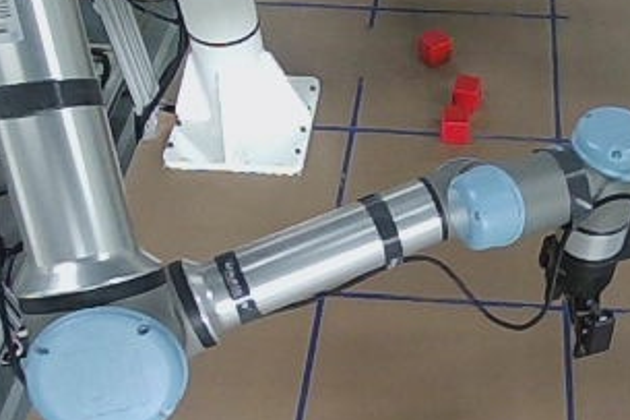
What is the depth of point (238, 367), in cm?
117.3
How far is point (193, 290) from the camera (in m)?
0.748
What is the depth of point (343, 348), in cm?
119.2
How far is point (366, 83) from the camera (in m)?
1.563
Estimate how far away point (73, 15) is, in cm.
57.8
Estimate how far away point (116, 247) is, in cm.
60.8
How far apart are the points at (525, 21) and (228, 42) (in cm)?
72.0
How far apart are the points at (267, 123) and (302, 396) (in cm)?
56.6
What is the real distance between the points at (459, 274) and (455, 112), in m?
0.353
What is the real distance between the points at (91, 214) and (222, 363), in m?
0.603
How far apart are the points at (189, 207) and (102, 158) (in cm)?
78.8
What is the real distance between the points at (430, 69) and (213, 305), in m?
0.992
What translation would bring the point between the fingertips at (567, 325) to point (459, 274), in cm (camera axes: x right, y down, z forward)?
-12.3, -8.5, 29.8
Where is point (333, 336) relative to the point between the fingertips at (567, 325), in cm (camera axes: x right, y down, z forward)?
-32.6, 1.8, 22.8
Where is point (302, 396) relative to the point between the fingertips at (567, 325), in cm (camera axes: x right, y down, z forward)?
-36.5, 10.6, 16.6
